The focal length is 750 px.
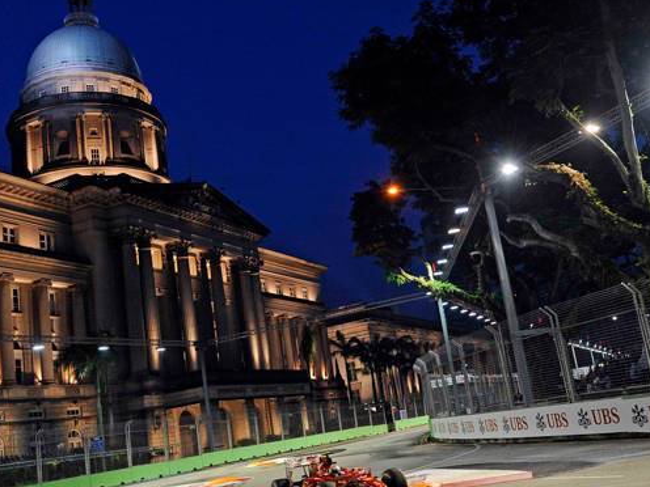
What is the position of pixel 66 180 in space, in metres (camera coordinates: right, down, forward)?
(-25.24, -6.20, 72.46)

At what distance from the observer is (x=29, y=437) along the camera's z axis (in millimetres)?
48800

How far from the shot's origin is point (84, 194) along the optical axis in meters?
63.7

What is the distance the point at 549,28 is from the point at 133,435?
2898 cm

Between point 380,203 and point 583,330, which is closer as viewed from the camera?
point 583,330

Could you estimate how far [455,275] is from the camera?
218ft

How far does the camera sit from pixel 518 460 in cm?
1890

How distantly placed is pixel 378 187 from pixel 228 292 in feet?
134

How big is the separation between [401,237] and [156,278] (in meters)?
36.1

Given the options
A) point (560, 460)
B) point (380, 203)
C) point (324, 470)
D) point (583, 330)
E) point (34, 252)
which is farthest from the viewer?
point (34, 252)

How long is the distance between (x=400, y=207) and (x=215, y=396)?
28.1 m

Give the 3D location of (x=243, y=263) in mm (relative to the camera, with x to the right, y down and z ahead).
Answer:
(-8658, 2144, 79025)

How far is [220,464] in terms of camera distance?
4250 centimetres

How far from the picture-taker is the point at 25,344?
55921mm

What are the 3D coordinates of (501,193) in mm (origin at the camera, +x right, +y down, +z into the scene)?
(8814, -2527, 37735)

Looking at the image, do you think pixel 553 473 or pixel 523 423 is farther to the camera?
pixel 523 423

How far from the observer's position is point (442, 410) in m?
36.2

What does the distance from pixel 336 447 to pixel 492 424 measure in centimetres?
2045

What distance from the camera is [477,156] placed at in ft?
111

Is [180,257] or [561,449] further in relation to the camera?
[180,257]

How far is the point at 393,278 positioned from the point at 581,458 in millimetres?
21195

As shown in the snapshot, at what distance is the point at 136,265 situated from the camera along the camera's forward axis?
64331 mm

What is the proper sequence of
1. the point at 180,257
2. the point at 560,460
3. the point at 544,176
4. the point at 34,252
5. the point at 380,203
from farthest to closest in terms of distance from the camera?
the point at 180,257 > the point at 34,252 > the point at 380,203 > the point at 544,176 > the point at 560,460
